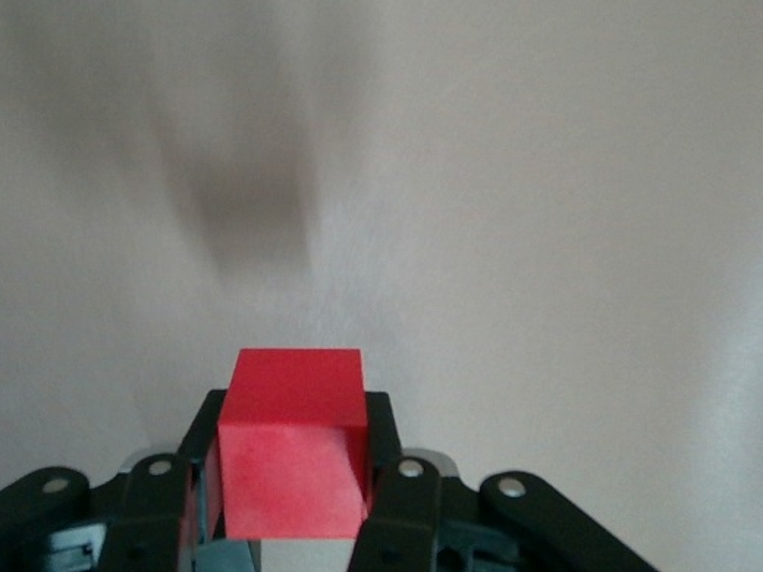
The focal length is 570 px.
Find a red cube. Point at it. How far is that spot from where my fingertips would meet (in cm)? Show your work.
Where the fingertips would meet: at (298, 448), depth ≈ 16.4 cm
Red cube: at (292, 418), depth ≈ 13.5 cm
Ahead = object depth − fingertip depth = 13.5 − 16.4 = -2.9 cm
Right of the fingertips ≈ 0.0 cm
Down from the fingertips ≈ -1.8 cm
Total distance = √(ahead² + right² + down²) = √((-2.9)² + 0.0² + (-1.8)²) = 3.4 cm
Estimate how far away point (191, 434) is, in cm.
13.5
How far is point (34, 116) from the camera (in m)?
0.19
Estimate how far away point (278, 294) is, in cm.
21.8
